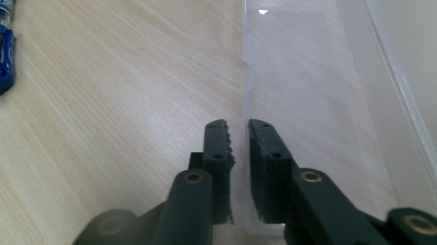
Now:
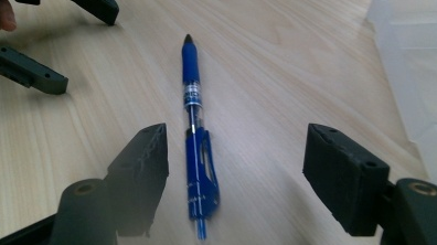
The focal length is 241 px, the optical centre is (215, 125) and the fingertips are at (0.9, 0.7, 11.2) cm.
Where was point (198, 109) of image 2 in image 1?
[3, 14]
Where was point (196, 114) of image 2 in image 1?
[0, 17]
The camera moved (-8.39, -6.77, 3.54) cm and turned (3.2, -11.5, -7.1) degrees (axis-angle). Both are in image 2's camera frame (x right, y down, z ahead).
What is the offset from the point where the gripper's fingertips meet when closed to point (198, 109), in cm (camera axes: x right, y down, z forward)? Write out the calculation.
In image 1: (3, 14)
Lens distortion: small
With the camera's turn undone = (3, 14) rotated by (-3.2, 11.5, 7.1) degrees = (92, 24)
Disparity in x = 92 - 198 = -106 px
Pixels from centre = 92 - 215 = -123 px
Depth = (focal length * move right - pixels from centre * move ahead) / disparity = (241 * (-8.39) - (-123) * 3.54) / (-106) = (-2021.99 - (-435.42)) / (-106) = -1586.57 / (-106) = 15.0 cm
Right of the camera = (x - centre x) * depth / focal length = (198 - 215) * 15.0 / 241 = -1.1 cm
Down from the camera = (y - centre y) * depth / focal length = (109 - 125) * 15.0 / 241 = -1.0 cm
Offset = (right, down, depth) - fingertips = (-1.1, -1.0, 15.0) - (0.9, 0.7, 11.2) = (-2.0, -1.7, 3.8) cm
Between the fingers? no
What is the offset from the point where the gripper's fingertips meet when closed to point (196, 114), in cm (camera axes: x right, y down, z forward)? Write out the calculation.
In image 1: (0, 17)
Lens distortion: small
With the camera's turn undone = (0, 17) rotated by (-3.2, 11.5, 7.1) degrees = (89, 27)
Disparity in x = 89 - 196 = -107 px
Pixels from centre = 89 - 215 = -126 px
Depth = (focal length * move right - pixels from centre * move ahead) / disparity = (241 * (-8.39) - (-126) * 3.54) / (-107) = (-2021.99 - (-446.04)) / (-107) = -1575.95 / (-107) = 14.7 cm
Right of the camera = (x - centre x) * depth / focal length = (196 - 215) * 14.7 / 241 = -1.2 cm
Down from the camera = (y - centre y) * depth / focal length = (114 - 125) * 14.7 / 241 = -0.7 cm
Offset = (right, down, depth) - fingertips = (-1.2, -0.7, 14.7) - (0.9, 0.7, 11.2) = (-2.1, -1.4, 3.5) cm
Between the fingers? no
